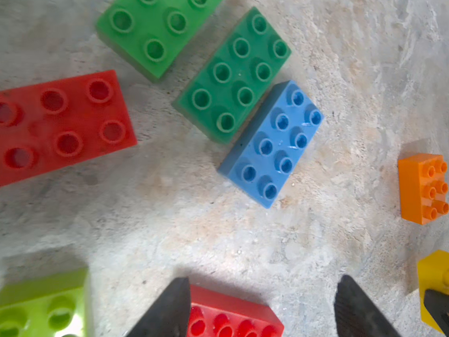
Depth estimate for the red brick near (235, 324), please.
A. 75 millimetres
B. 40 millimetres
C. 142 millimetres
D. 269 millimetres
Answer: C
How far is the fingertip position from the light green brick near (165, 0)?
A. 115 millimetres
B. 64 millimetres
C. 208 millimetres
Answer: A
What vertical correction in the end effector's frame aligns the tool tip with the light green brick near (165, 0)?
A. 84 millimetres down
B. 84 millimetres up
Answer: B
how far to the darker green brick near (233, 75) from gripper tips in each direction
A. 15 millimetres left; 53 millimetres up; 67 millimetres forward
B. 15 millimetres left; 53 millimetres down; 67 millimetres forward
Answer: A
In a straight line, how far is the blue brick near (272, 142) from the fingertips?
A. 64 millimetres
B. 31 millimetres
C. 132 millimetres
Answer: A
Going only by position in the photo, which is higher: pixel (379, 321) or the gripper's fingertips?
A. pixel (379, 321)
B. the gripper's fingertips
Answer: B
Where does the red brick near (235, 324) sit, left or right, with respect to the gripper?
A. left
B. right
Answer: A
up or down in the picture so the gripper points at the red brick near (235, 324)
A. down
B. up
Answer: A
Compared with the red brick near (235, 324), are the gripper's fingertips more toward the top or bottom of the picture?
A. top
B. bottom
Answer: A
